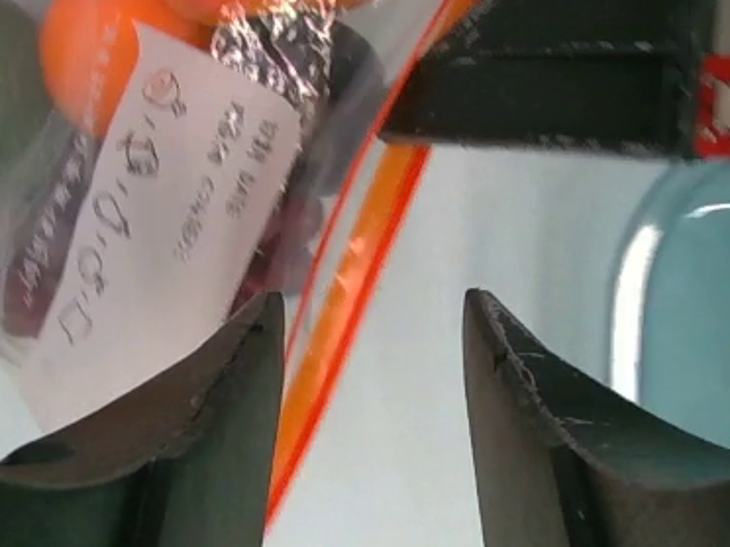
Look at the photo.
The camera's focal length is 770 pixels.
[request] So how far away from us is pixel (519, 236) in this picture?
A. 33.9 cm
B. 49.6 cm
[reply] A.
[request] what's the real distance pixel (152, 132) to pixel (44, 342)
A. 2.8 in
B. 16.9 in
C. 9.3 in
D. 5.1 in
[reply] A.
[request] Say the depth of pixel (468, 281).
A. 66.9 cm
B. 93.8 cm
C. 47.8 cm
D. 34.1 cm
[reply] D.
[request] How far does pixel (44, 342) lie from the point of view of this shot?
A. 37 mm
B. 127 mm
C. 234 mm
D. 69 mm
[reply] C.
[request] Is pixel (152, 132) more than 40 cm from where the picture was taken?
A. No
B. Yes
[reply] A.
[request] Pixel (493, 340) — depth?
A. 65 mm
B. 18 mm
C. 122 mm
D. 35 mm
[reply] C.
